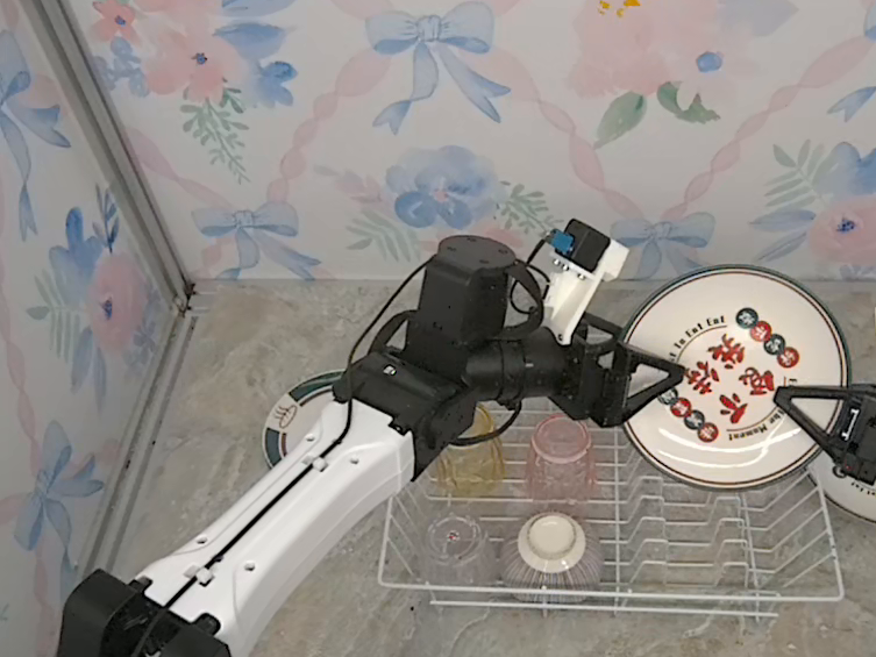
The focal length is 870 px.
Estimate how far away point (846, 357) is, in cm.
71.7
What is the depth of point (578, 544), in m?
0.897
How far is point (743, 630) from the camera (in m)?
0.916
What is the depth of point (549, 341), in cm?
68.2
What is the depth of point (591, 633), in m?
0.914
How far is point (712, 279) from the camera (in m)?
0.715
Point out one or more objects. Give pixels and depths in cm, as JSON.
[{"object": "clear glass cup", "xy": [453, 537], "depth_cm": 86.1}, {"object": "striped ceramic bowl", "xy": [552, 543], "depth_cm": 89.3}]
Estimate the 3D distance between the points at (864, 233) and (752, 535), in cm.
49.0
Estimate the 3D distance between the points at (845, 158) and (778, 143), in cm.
9.1
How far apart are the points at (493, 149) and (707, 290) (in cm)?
48.2
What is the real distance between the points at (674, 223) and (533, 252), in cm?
57.0
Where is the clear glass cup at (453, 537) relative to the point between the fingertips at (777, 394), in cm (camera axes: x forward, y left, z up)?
10.8, 29.3, -14.4
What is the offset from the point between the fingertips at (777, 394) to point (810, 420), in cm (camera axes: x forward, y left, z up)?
-1.5, -2.4, -2.1
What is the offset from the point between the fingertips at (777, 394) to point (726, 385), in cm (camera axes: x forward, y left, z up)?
-0.3, 4.5, 0.8
